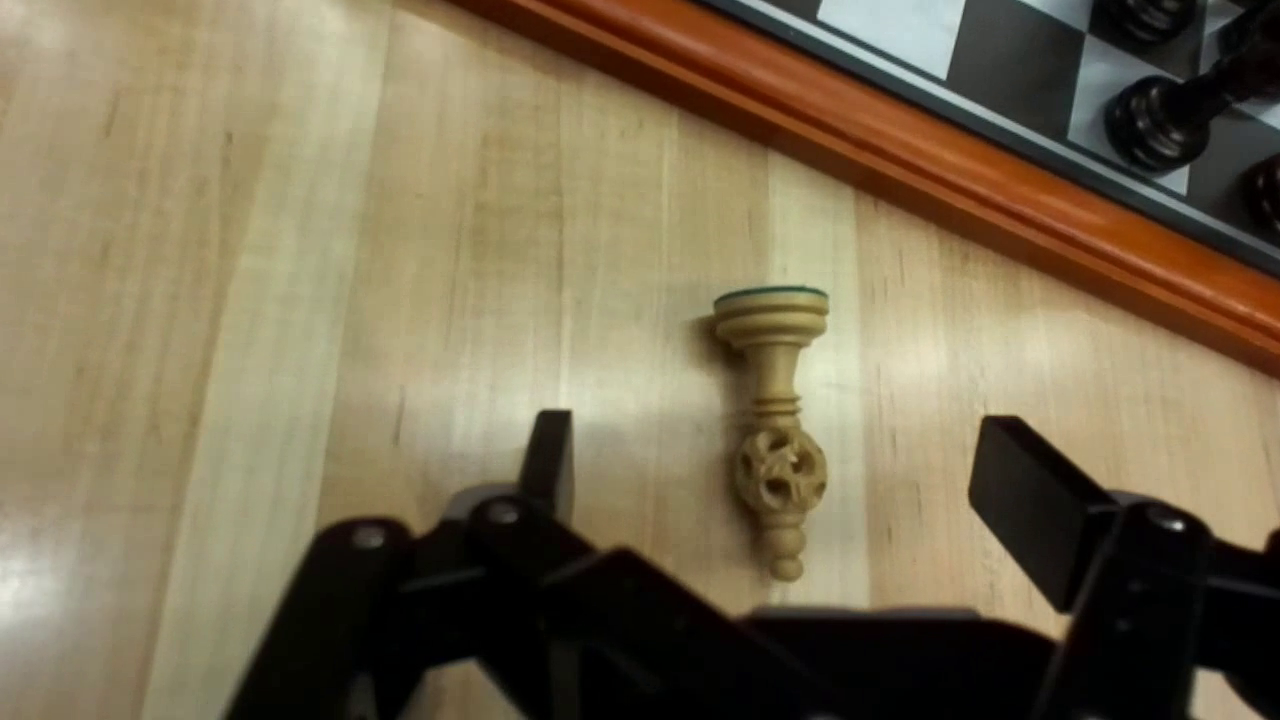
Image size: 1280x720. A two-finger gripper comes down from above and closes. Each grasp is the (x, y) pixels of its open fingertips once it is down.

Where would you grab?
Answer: [[689, 438], [850, 443]]

